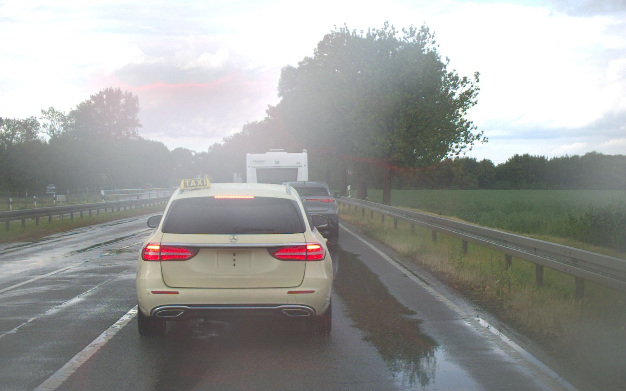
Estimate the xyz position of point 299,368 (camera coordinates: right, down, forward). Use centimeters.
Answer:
(-9, 144, 911)

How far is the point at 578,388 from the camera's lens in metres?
8.15

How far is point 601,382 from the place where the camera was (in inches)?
329

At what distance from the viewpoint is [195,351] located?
31.1ft

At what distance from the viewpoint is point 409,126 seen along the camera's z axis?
67.9 m

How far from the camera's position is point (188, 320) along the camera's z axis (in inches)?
377

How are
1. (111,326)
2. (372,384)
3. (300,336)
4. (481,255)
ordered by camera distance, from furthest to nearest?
(481,255) → (111,326) → (300,336) → (372,384)

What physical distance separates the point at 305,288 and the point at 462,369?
1575 mm

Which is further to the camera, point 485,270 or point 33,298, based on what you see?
point 485,270

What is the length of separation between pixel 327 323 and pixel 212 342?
1179mm

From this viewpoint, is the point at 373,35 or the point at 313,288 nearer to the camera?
the point at 313,288

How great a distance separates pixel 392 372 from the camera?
29.0ft

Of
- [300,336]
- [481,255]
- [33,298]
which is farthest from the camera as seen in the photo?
[481,255]

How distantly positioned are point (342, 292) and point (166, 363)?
176cm

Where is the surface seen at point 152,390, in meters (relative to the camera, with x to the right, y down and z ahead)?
(-1.16, 1.45, 8.17)

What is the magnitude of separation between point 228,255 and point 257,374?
1067 millimetres

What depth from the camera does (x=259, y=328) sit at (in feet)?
31.7

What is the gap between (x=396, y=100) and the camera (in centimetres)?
6155

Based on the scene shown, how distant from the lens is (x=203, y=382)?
9.57 metres

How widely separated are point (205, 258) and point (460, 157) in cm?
5763

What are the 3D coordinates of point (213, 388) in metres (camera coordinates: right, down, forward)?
(-0.80, 1.61, 9.18)

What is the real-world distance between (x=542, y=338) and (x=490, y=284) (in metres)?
4.21

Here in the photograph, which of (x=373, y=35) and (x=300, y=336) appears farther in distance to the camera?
(x=373, y=35)
